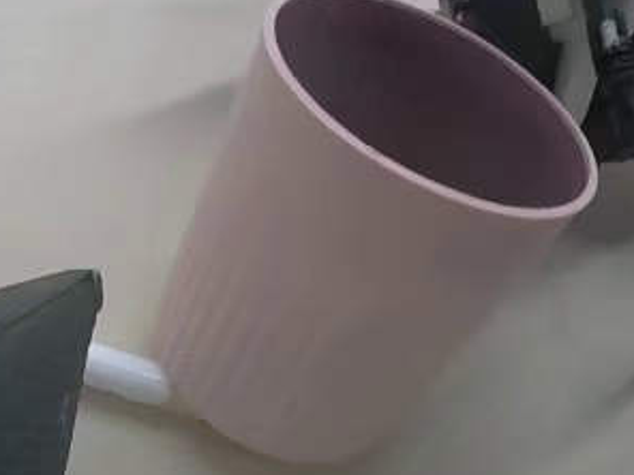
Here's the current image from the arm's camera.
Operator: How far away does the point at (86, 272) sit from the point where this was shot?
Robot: 101 millimetres
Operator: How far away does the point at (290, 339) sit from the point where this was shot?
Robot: 207 millimetres
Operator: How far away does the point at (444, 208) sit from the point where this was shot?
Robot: 172 millimetres
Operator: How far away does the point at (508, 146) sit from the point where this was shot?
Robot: 230 millimetres
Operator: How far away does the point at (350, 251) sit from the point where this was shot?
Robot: 185 millimetres
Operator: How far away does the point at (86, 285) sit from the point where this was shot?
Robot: 100 millimetres
